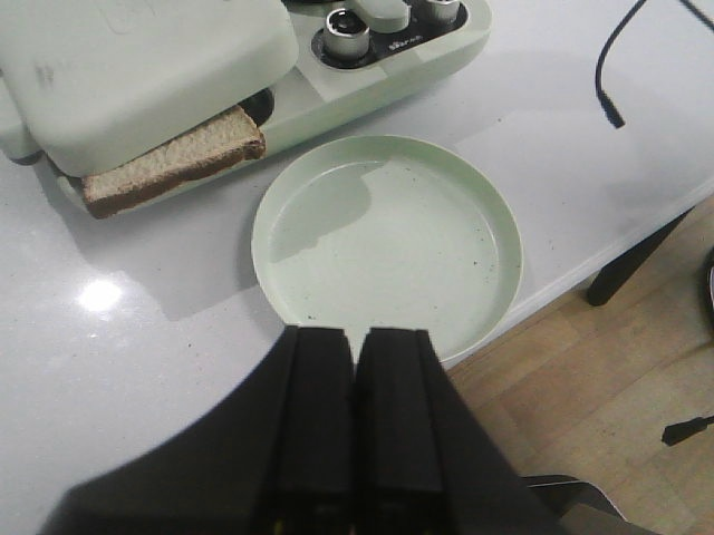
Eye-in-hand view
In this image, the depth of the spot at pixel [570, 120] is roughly 47.0 centimetres.
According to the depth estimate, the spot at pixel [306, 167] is 40.4 centimetres from the camera.
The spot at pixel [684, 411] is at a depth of 109.9 centimetres.
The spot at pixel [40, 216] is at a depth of 38.7 centimetres.
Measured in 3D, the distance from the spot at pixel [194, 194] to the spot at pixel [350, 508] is 36.0 centimetres.
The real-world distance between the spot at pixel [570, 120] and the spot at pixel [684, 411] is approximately 90.1 centimetres.
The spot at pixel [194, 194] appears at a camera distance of 40.5 centimetres.
